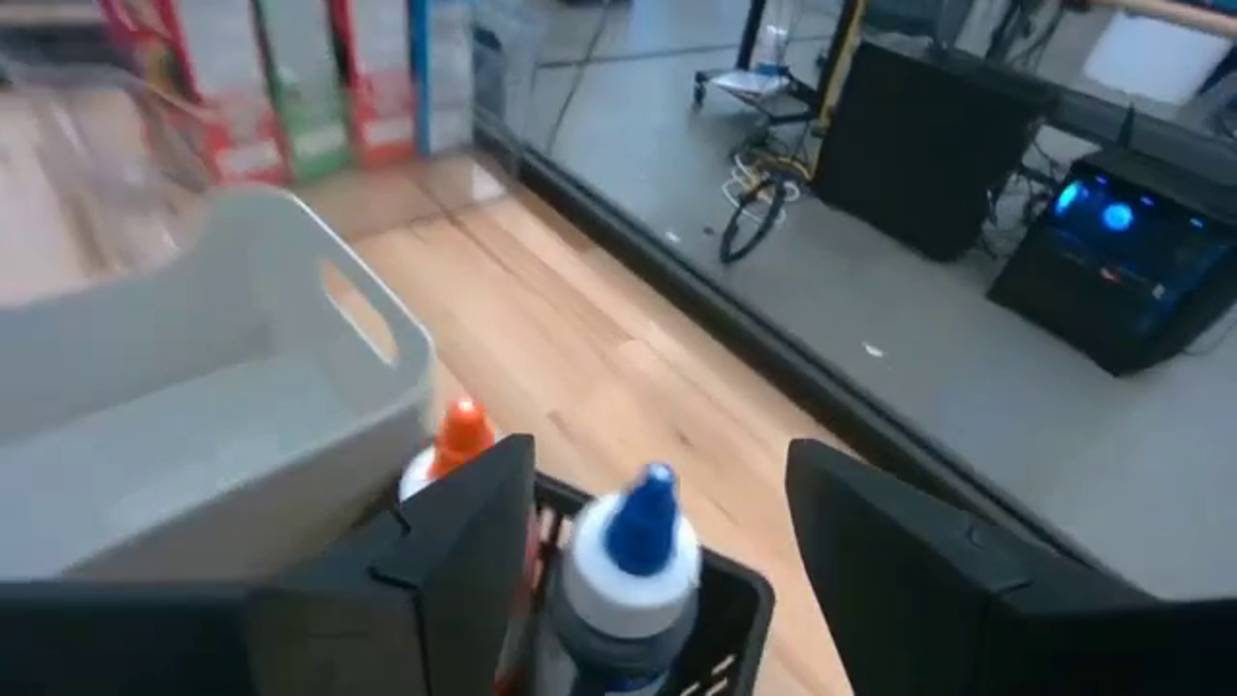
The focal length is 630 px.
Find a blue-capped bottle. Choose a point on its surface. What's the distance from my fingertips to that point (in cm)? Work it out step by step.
Where the fingertips would meet: pixel (674, 457), depth ≈ 10.9 cm
Blue-capped bottle: pixel (627, 538), depth ≈ 12.4 cm
Forward = object depth - fingertip depth = 12.4 - 10.9 = 1.5 cm
Right of the fingertips ≈ -0.8 cm
Down from the fingertips ≈ 1.9 cm
Total distance = √(forward² + right² + down²) = √(1.5² + (-0.8)² + 1.9²) = 2.5 cm
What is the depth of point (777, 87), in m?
2.717
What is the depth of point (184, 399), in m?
0.256
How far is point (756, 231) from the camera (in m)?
1.909
